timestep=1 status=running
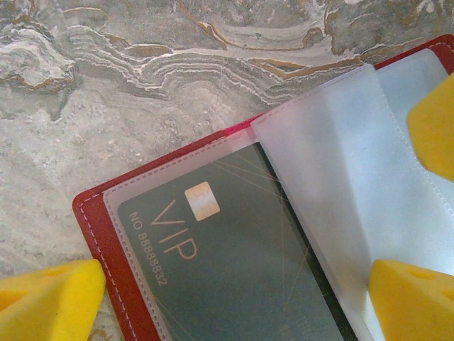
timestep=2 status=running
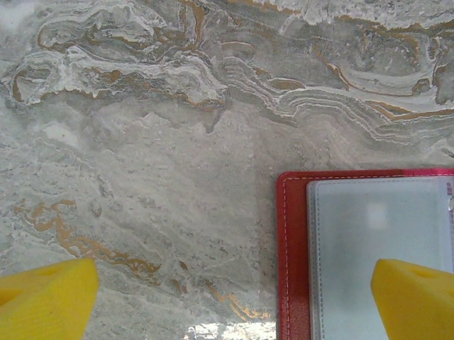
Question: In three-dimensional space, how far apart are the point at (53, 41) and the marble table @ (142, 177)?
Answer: That's roughly 7.7 centimetres.

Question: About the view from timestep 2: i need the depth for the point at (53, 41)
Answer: Maybe 13.0 centimetres.

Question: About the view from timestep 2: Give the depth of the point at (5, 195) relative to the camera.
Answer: Somewhere near 12.6 centimetres.

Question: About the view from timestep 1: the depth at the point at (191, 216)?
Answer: I'd say 9.6 centimetres.

